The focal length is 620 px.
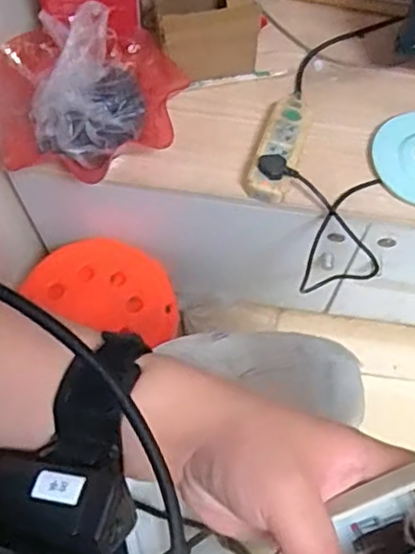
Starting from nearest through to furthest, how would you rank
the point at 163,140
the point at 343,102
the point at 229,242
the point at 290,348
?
the point at 290,348 < the point at 163,140 < the point at 343,102 < the point at 229,242

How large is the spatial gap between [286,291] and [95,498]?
82.9cm

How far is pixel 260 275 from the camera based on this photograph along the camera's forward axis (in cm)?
108.1

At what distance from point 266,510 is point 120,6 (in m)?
0.716

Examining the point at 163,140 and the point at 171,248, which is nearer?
the point at 163,140

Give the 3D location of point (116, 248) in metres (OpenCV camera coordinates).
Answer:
(-0.142, -0.048, 1.006)

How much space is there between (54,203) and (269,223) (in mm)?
333

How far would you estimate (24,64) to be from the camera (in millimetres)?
835

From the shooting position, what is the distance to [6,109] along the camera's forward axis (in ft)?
2.809

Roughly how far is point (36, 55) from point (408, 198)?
0.530 meters

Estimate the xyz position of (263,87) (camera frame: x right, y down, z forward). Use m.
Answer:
(0.081, -0.275, 0.877)

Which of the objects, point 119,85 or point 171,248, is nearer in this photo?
point 119,85

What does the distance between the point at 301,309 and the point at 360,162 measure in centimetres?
41.3

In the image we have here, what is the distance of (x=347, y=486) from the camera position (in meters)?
0.298

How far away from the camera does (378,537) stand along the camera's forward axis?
289mm

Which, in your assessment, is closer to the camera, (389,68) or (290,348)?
(290,348)

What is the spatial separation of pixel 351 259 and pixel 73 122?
0.435 meters

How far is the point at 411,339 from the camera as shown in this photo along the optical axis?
1262 millimetres

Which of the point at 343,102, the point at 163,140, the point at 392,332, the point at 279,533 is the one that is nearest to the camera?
the point at 279,533

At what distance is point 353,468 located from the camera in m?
0.298

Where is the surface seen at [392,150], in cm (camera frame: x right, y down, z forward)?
(25.6, -17.5, 82.9)

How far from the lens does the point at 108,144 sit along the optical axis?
2.453ft

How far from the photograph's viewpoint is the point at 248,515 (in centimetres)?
28.7
